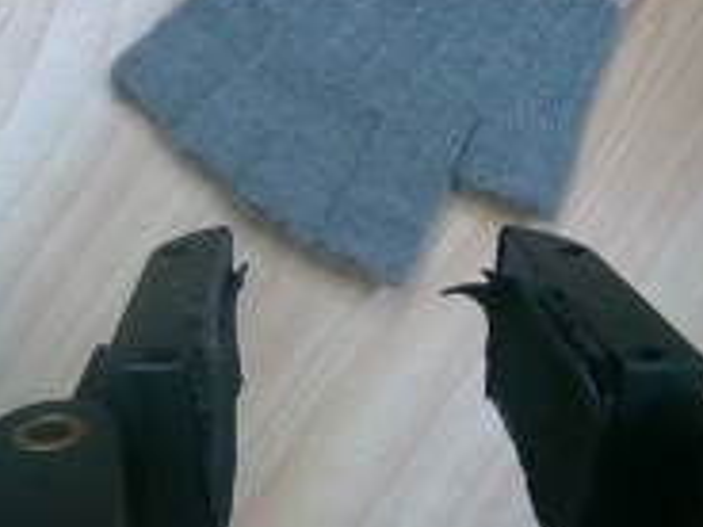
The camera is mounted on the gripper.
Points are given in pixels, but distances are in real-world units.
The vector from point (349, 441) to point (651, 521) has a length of 13.2 cm.
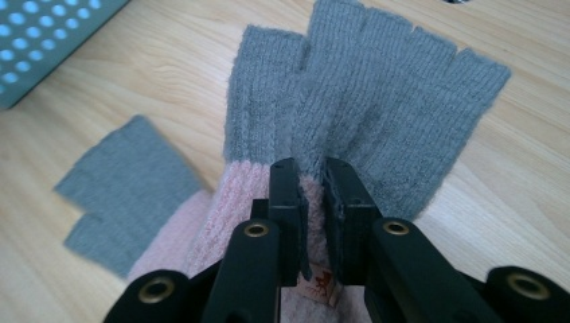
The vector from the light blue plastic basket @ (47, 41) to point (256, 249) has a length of 33.2 cm.
